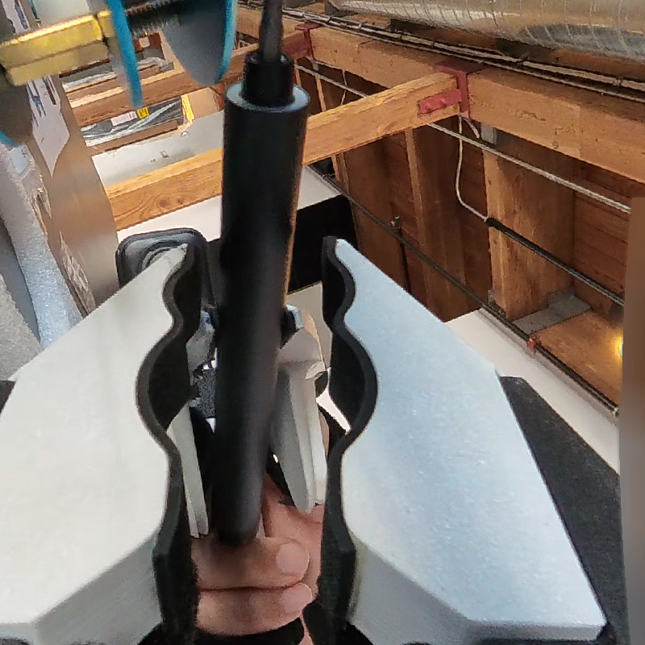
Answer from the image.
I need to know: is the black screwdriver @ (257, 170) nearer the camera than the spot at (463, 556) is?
No.

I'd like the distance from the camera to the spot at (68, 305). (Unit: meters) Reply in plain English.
From the lens, the spot at (68, 305) is about 0.276 m away.

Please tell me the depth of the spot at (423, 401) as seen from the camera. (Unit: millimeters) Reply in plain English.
The spot at (423, 401) lies at roughly 92 mm from the camera.

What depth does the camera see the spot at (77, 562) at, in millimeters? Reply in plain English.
In camera coordinates, the spot at (77, 562) has a depth of 68 mm.

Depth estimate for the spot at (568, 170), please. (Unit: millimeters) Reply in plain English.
The depth of the spot at (568, 170) is 3437 mm.

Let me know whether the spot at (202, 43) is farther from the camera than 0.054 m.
Yes.

